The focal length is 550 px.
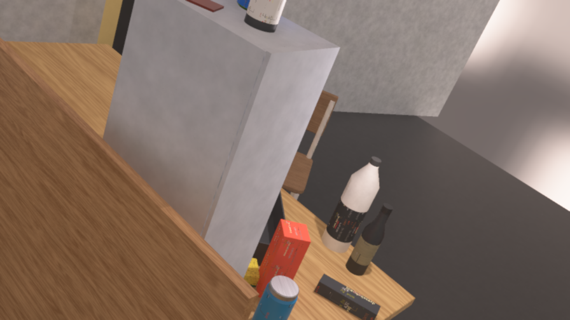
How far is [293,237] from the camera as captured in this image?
4.239 ft

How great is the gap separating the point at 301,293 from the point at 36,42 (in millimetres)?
1505

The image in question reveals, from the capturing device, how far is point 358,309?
56.32 inches

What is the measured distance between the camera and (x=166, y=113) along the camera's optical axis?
0.970m

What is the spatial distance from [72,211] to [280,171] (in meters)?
0.400

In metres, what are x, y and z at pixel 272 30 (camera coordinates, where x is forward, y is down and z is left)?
(0.933, -0.219, 0.021)

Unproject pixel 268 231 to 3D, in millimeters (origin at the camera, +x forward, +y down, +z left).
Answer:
(1627, 210, 48)

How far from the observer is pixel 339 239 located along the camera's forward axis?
1642mm

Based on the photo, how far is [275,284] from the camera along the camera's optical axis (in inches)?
48.37

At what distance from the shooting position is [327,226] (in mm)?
1668

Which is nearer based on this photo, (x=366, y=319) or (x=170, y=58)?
(x=170, y=58)

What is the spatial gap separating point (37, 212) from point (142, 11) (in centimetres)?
48.4

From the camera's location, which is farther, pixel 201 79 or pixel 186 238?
pixel 201 79

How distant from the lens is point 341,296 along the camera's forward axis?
1438 millimetres

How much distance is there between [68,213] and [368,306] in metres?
0.786

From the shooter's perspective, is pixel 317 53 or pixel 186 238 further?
pixel 317 53

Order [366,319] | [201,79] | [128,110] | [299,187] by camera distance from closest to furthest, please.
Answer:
[201,79]
[128,110]
[366,319]
[299,187]

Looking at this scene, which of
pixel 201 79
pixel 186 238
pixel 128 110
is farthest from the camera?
pixel 128 110

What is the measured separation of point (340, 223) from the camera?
1.624 metres

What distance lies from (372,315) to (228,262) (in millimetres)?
478

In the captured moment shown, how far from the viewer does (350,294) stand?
1447 millimetres

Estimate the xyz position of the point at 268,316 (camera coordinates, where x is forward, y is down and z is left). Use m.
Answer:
(1.232, 0.349, 0.036)

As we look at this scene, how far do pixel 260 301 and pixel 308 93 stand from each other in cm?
51.5
